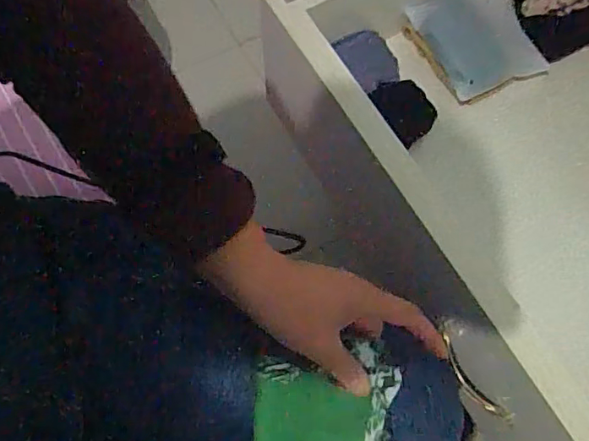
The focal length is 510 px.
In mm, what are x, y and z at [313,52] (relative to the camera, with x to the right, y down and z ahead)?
(20, -178, 548)

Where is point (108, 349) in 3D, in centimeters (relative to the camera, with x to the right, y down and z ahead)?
(-12.7, 8.8, 33.7)

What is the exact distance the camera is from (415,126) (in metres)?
0.645

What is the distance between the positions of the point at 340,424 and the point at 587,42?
0.627 m

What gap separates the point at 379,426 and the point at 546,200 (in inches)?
16.92

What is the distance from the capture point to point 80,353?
33.4 centimetres

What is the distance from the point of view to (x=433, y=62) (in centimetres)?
67.8

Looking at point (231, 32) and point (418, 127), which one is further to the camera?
point (231, 32)

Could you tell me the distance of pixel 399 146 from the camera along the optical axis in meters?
0.527

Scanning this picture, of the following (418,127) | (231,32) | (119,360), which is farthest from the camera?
(231,32)

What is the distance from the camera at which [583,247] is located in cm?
63.9

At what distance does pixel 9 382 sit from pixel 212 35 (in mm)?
1095

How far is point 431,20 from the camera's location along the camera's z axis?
2.228 ft

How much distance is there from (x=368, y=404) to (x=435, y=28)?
51.6 centimetres

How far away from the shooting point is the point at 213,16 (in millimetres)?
1250

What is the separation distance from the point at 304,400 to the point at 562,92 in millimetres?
559

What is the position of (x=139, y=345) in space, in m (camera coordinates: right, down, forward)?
(-0.107, 0.086, 0.340)

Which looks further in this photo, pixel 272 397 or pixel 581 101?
pixel 581 101

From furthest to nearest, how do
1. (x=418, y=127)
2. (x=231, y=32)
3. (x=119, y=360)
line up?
(x=231, y=32) > (x=418, y=127) > (x=119, y=360)

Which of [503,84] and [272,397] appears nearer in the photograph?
[272,397]

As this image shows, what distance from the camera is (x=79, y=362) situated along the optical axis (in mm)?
333

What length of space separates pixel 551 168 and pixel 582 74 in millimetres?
134

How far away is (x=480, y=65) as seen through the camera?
0.662 meters
